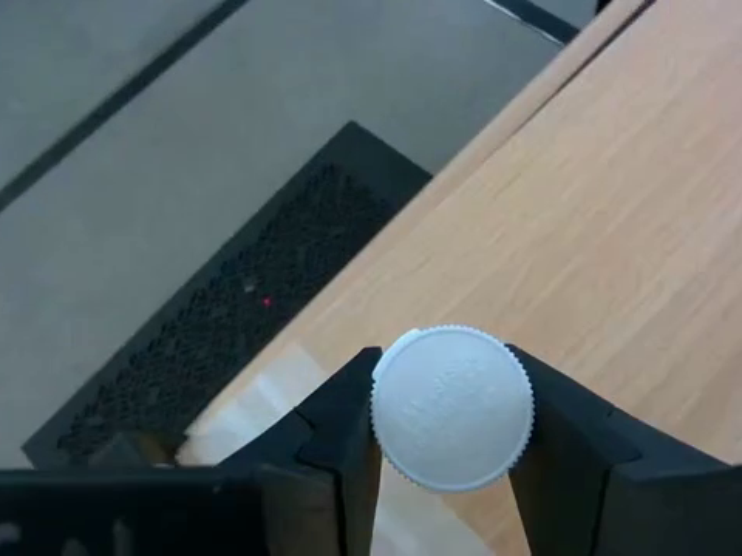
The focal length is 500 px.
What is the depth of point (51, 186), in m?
1.433
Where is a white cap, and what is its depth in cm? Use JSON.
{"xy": [452, 391], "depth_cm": 8.2}
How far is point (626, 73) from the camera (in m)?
0.179
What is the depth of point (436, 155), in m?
1.286
